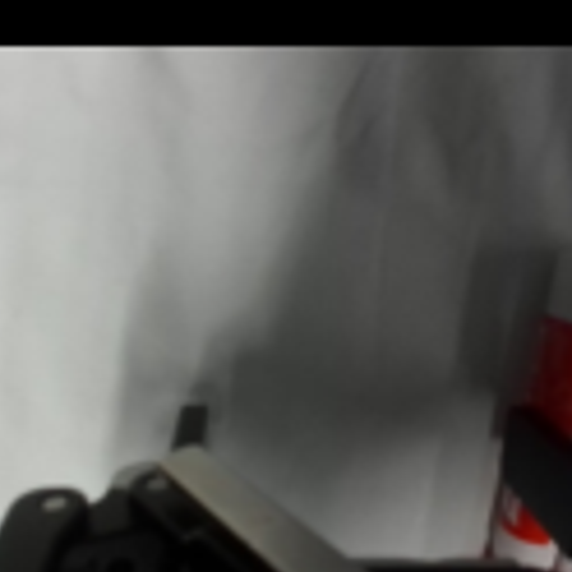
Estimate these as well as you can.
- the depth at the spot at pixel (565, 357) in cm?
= 14.4
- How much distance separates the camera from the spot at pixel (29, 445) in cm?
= 16.6
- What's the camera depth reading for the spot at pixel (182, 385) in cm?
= 16.2
